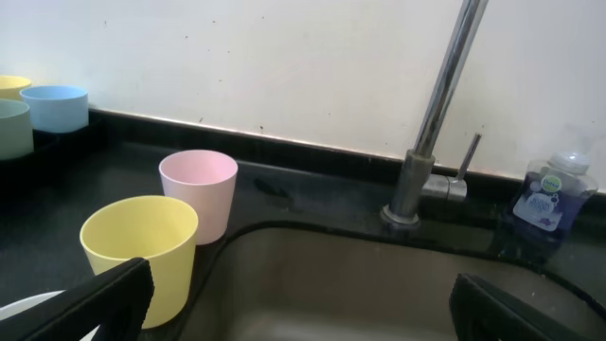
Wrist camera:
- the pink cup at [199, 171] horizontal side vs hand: left
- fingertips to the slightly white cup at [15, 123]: 17 inches
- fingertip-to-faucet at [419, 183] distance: 13 inches
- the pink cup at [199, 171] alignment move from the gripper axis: 5 inches to the left, 3 inches down
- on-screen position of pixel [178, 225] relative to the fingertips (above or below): above
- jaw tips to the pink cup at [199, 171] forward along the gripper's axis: 9 inches
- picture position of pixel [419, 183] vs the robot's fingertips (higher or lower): higher
